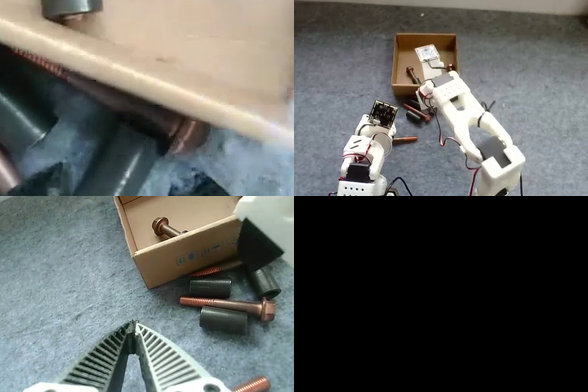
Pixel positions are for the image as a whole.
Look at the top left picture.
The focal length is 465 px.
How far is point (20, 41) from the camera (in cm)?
9.8
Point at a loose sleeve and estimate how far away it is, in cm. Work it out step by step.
Position in the image: (127, 150)
Edges: (89, 167), (136, 194)
Apparent span = sqrt((136 - 89)^2 + (194 - 167)^2) = 54 px
Actual span ≈ 1.7 cm
Depth = focal length * actual span / apparent span = 465 * 1.7 / 54 = 14.6 cm
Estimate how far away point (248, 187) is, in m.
0.154
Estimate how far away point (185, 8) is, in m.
0.146
